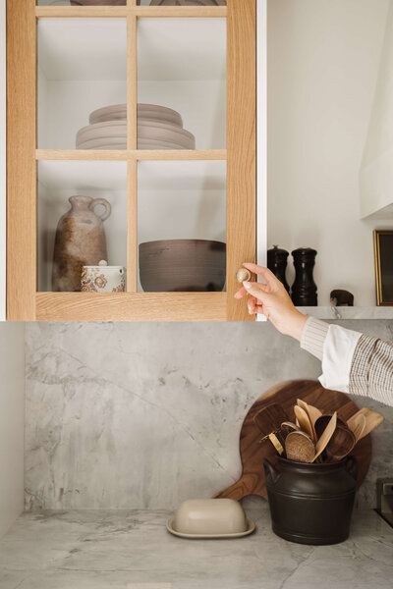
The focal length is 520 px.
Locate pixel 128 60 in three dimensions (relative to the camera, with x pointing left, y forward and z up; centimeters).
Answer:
(16, 120, 54)

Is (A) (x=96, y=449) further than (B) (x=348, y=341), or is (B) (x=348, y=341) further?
(A) (x=96, y=449)

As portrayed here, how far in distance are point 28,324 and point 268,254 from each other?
0.77m

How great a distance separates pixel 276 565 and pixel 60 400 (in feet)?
2.59

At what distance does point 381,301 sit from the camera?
5.10 feet

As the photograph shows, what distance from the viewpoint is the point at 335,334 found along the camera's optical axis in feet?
3.72

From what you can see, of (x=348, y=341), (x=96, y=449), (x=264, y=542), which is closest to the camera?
(x=348, y=341)

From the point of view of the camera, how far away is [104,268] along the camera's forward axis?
120 cm

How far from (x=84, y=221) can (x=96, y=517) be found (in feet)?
2.92

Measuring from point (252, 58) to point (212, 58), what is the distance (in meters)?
0.09

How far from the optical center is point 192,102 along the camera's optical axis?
121cm

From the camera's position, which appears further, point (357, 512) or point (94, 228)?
point (357, 512)

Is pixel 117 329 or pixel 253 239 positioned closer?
pixel 253 239

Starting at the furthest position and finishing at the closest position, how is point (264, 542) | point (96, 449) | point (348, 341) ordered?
point (96, 449) > point (264, 542) > point (348, 341)

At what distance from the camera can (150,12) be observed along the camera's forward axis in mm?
1201

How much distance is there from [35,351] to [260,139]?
0.94 metres

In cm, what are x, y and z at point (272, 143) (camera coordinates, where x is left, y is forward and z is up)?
(-23, 159, 46)

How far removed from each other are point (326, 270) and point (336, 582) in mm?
843

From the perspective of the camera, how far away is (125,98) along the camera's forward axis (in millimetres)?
1203

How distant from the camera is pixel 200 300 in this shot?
1203mm

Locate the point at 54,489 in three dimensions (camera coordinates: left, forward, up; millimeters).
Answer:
(437, 1600, -601)

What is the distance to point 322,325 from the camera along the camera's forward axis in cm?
117

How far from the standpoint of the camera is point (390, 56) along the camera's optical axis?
1355 millimetres
